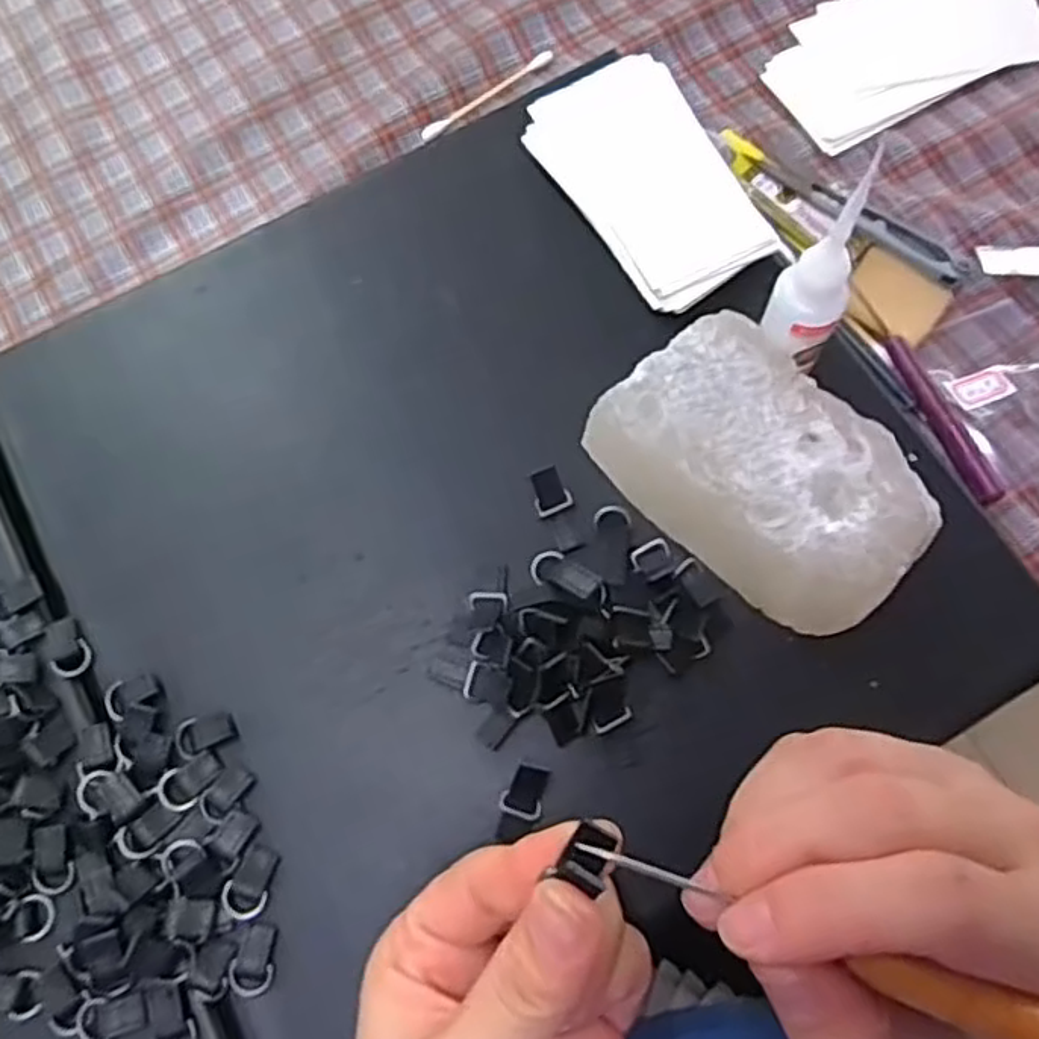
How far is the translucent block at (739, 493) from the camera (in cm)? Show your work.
Edges: (637, 364), (898, 584)
Physical size: about 11.8 cm
Apparent size = sqrt((898 - 637)^2 + (584 - 364)^2) = 341 px
Focal length: about 870 px
Distance = focal length * physical size / apparent size = 870 * 11.8 / 341 = 30.1 cm
